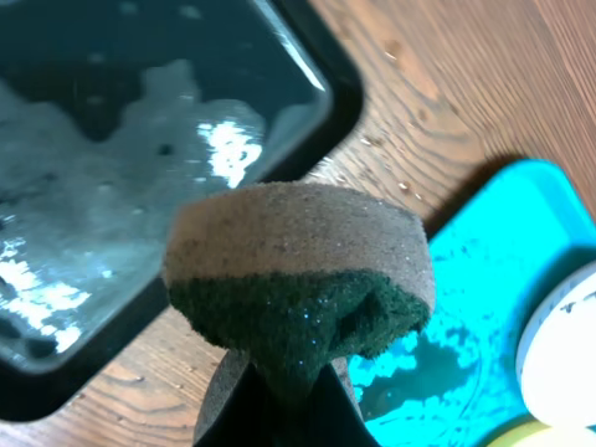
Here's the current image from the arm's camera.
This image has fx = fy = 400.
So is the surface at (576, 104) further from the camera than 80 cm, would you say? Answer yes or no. no
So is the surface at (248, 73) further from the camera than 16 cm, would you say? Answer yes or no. yes
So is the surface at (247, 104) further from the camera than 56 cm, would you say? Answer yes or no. no
